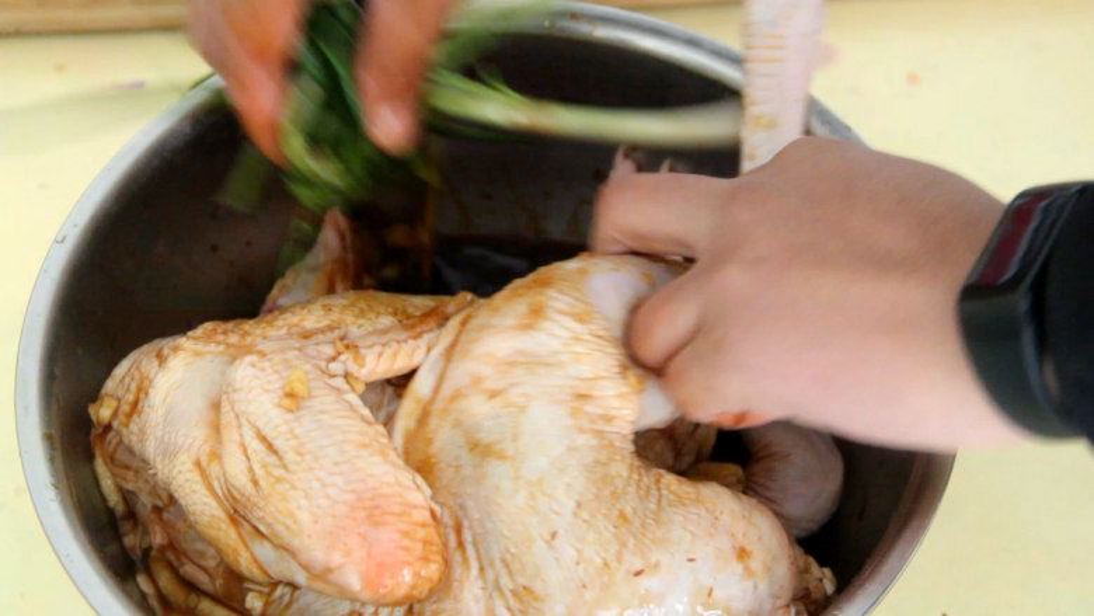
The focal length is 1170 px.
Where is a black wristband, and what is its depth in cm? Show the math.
Pixel: (1027, 308)
Endpoints: (1024, 425), (1038, 190)
Size in pixels = √((1038 - 1024)² + (425 - 190)²) = 235 px
Real size ≈ 6.0 cm
Distance from the camera = focal length · real size / size in pixels = 1170 · 6.0 / 235 = 29.9 cm
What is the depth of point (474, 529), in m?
0.37
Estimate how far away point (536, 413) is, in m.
0.37
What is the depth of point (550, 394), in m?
0.38
